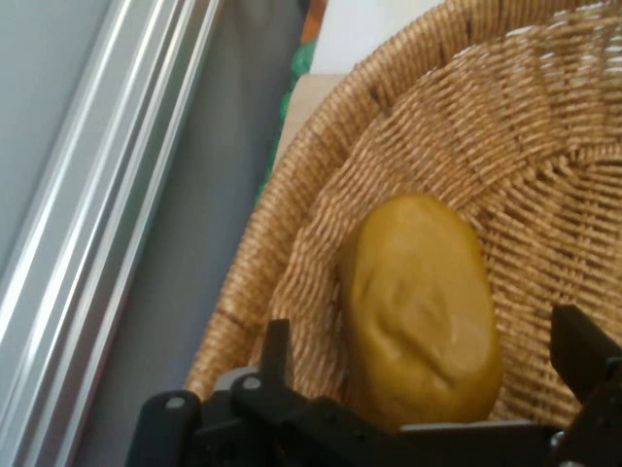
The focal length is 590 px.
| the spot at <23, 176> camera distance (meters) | 0.422 |
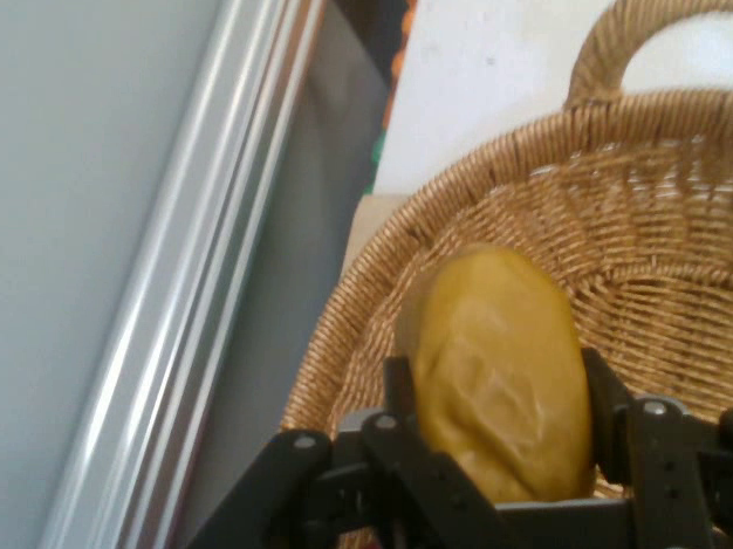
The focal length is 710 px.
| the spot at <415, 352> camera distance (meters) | 0.169 |
